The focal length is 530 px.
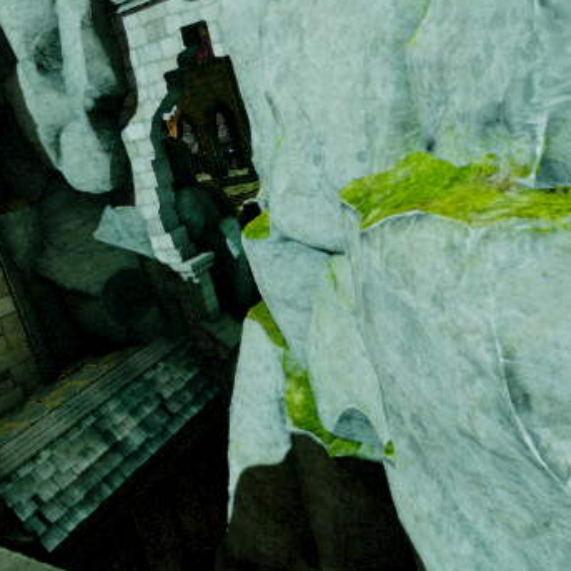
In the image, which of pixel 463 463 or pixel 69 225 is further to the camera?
pixel 69 225

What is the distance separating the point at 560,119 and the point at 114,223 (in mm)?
13491

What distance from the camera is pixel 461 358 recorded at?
2345mm

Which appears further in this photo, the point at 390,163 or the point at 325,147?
the point at 325,147

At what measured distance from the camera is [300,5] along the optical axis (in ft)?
13.6

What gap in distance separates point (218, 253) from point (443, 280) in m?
13.5

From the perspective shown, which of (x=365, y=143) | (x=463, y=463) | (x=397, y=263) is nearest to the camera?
(x=397, y=263)

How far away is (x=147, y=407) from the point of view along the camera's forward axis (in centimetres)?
1403

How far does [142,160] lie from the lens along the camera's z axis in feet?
44.0

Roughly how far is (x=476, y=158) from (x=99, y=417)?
40.5ft

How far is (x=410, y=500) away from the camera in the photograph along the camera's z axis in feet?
12.3

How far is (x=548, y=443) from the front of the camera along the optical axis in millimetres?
2163

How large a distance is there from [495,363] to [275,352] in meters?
4.02

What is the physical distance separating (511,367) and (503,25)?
1.58 m

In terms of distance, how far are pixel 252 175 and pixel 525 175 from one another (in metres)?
29.3

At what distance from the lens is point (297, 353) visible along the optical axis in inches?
231

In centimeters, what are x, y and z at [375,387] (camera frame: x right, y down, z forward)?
(73, 77, 432)

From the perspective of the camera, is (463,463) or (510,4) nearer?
(510,4)

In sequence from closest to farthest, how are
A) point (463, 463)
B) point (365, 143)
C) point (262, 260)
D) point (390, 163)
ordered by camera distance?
point (463, 463), point (390, 163), point (365, 143), point (262, 260)

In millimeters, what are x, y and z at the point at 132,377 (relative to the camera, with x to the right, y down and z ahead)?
(-3728, 2149, 14231)

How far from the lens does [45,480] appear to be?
39.7 ft

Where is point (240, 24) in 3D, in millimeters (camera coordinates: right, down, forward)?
(-457, -2678, 5169)

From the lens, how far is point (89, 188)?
13.6 m
